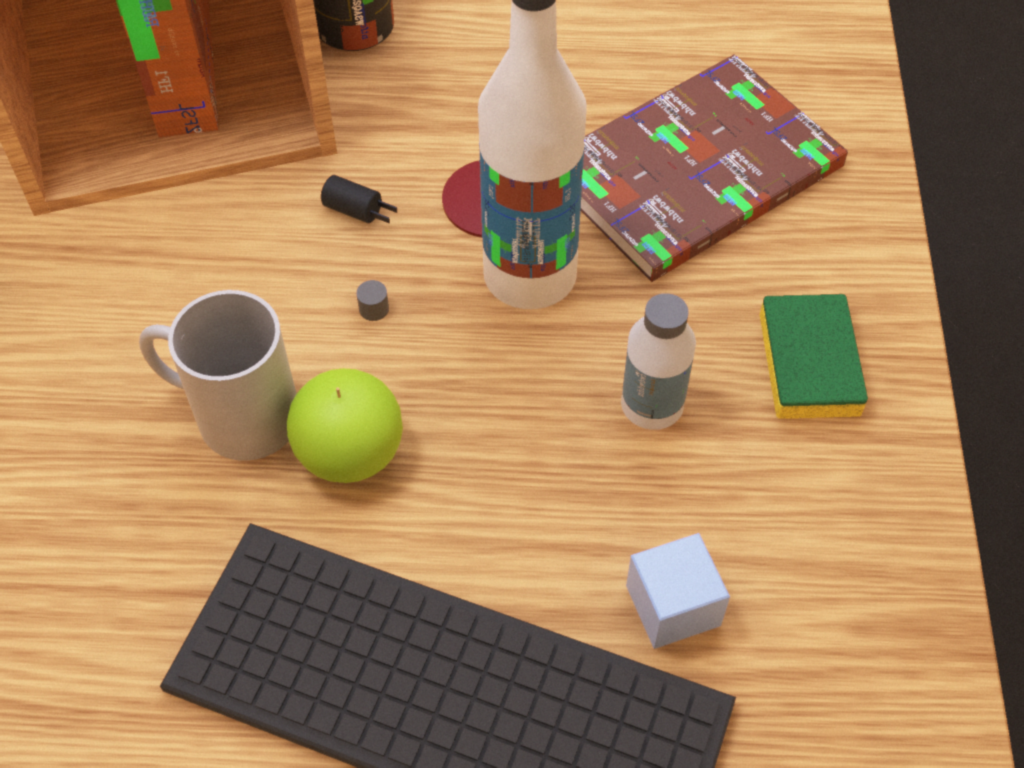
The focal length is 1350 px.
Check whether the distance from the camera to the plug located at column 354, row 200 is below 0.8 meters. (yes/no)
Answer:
No.
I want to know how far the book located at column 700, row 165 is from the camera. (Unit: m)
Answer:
The book located at column 700, row 165 sits about 1.139 meters away.
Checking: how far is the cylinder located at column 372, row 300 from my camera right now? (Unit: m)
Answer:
That's 1.057 meters.
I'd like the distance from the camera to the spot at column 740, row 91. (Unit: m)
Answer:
1.187 meters or so.
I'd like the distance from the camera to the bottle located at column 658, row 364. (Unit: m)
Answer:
The camera is 0.947 meters from the bottle located at column 658, row 364.
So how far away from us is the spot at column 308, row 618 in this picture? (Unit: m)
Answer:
Around 0.914 meters.
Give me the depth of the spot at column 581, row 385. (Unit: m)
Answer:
1.039 meters.
